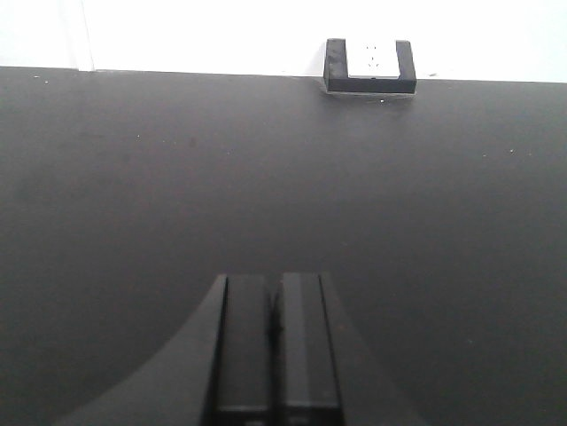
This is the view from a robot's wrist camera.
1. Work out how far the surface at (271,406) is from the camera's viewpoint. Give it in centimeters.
7.6 cm
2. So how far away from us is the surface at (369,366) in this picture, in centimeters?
8.3 cm
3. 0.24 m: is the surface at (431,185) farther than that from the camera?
yes
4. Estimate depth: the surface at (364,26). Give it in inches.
30.0 in
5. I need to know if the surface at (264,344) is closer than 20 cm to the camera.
yes
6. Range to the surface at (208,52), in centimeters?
78.1 cm
